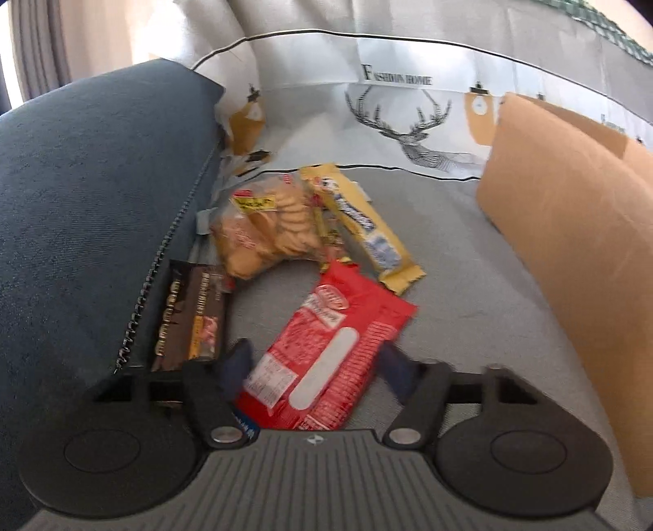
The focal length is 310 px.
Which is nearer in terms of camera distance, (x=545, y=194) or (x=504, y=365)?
(x=504, y=365)

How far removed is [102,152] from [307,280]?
15.8 cm

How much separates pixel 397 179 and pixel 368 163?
0.152ft

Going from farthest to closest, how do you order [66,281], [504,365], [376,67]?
1. [376,67]
2. [504,365]
3. [66,281]

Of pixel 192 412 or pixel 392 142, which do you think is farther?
pixel 392 142

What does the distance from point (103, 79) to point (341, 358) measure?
0.258 metres

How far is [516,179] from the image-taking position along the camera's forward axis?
8.74 inches

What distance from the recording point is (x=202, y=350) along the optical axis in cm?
15.7

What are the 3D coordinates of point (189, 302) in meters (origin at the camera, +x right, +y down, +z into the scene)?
(-0.081, 0.018, 0.178)

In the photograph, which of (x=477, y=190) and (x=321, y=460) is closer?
(x=321, y=460)

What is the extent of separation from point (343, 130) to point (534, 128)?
28.3cm

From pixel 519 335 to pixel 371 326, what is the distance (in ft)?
0.353

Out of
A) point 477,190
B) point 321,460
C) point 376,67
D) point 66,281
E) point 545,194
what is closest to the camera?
point 321,460

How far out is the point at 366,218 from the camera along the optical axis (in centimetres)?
20.9

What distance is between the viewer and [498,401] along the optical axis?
6.7cm

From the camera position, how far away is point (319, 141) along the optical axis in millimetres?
378

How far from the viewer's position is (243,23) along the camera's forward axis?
0.325 meters

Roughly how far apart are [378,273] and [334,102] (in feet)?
1.077

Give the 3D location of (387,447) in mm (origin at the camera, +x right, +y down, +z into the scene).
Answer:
(15, 37, 56)

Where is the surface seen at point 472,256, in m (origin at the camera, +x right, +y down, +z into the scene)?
(0.129, -0.015, 0.228)

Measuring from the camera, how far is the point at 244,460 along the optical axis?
0.169ft

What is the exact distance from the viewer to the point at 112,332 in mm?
123

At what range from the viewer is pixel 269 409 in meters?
0.134
